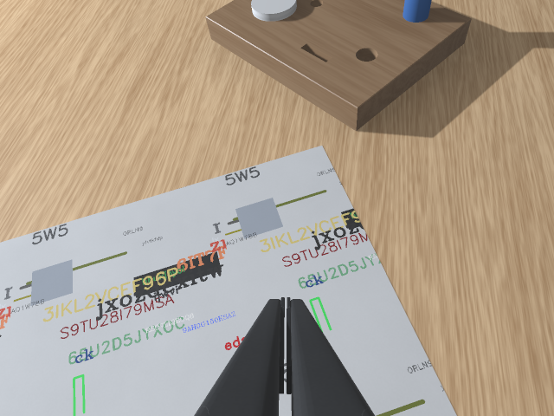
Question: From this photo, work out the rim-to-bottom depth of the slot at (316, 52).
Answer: 0.6 cm.

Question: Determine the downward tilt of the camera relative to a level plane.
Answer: 55°.

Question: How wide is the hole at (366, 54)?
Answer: 1.5 cm.

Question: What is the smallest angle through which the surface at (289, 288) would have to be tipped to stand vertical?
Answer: 90°.

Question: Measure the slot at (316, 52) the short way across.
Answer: 0.6 cm.

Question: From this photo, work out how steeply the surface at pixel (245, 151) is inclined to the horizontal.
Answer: 0°.

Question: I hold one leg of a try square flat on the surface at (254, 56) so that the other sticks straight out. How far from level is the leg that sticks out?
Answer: 0°.

